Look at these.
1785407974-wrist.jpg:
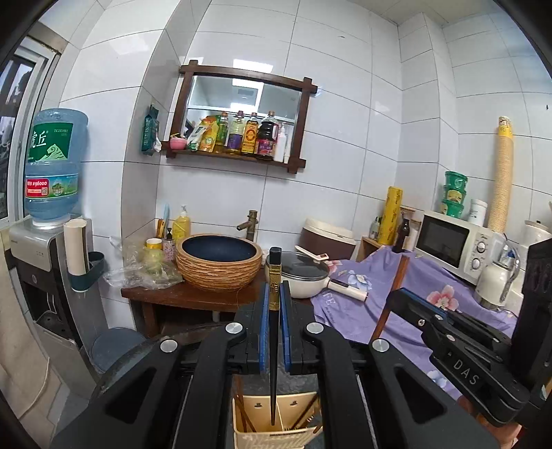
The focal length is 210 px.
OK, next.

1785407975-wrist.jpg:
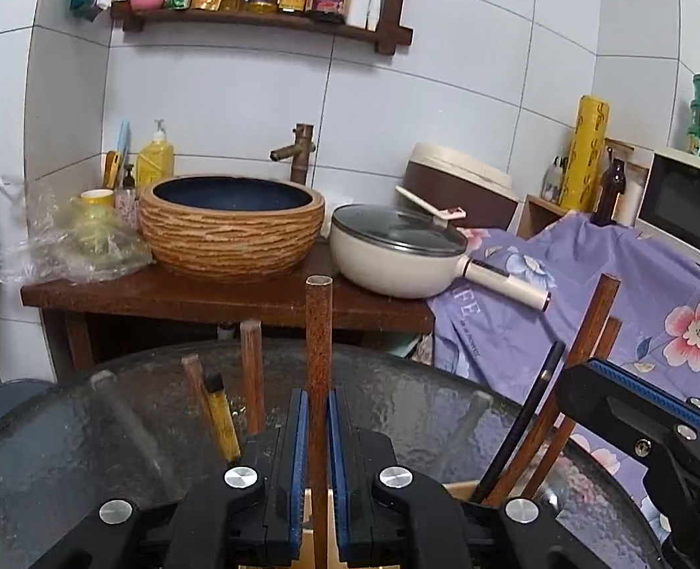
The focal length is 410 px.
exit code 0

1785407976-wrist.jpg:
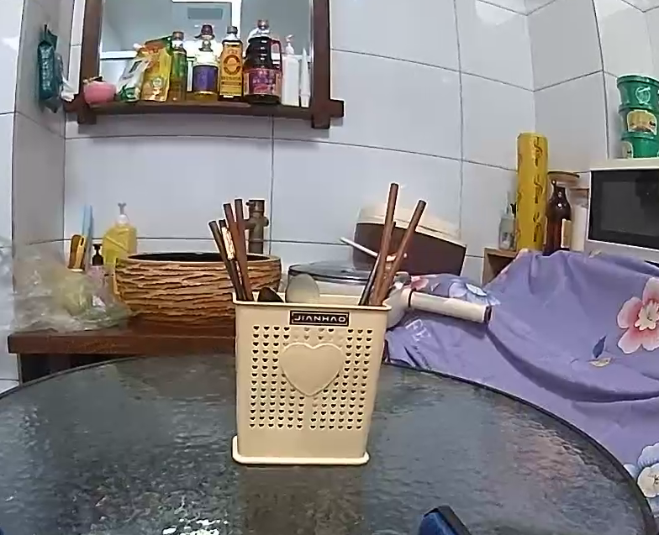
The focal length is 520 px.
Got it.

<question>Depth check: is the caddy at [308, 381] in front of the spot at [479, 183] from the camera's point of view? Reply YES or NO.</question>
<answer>YES.</answer>
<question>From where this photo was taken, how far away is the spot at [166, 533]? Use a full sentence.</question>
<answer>In camera coordinates, the spot at [166, 533] has a depth of 328 mm.</answer>
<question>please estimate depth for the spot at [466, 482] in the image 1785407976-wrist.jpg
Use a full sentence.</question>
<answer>The spot at [466, 482] in the image 1785407976-wrist.jpg appears at a camera distance of 461 mm.</answer>
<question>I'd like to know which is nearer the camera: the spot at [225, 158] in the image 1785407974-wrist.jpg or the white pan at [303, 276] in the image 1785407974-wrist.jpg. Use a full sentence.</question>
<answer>Of the spot at [225, 158] in the image 1785407974-wrist.jpg and the white pan at [303, 276] in the image 1785407974-wrist.jpg, the one in front from the camera's view is the white pan at [303, 276] in the image 1785407974-wrist.jpg.</answer>
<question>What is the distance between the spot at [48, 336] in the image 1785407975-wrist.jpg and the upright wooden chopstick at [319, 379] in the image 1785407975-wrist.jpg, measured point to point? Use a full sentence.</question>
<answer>The estimated distance from the upright wooden chopstick at [319, 379] in the image 1785407975-wrist.jpg to the spot at [48, 336] in the image 1785407975-wrist.jpg is 858 mm.</answer>
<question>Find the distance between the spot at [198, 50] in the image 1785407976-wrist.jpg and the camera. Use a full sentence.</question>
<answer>The picture puts the spot at [198, 50] in the image 1785407976-wrist.jpg at a depth of 1343 mm.</answer>
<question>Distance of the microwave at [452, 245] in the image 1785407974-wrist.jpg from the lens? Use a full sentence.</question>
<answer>The camera is separated from the microwave at [452, 245] in the image 1785407974-wrist.jpg by 747 mm.</answer>
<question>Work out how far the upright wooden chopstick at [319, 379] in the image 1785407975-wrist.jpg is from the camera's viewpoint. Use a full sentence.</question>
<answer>Measured from the camera, the upright wooden chopstick at [319, 379] in the image 1785407975-wrist.jpg is 119 mm away.</answer>
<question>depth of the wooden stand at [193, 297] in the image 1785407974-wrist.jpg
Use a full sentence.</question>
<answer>From where the picture was taken, the wooden stand at [193, 297] in the image 1785407974-wrist.jpg is about 747 mm away.</answer>
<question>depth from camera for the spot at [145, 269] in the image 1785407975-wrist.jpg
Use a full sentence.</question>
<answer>From where the picture was taken, the spot at [145, 269] in the image 1785407975-wrist.jpg is about 724 mm away.</answer>
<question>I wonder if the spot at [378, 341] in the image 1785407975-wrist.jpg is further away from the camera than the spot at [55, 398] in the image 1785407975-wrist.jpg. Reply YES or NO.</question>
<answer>YES.</answer>
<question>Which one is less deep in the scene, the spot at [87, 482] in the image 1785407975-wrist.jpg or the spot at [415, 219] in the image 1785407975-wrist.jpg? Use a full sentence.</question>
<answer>Of the spot at [87, 482] in the image 1785407975-wrist.jpg and the spot at [415, 219] in the image 1785407975-wrist.jpg, the one in front from the camera's view is the spot at [87, 482] in the image 1785407975-wrist.jpg.</answer>
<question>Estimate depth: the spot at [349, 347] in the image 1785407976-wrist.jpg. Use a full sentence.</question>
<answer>The estimated depth of the spot at [349, 347] in the image 1785407976-wrist.jpg from the camera is 468 mm.</answer>
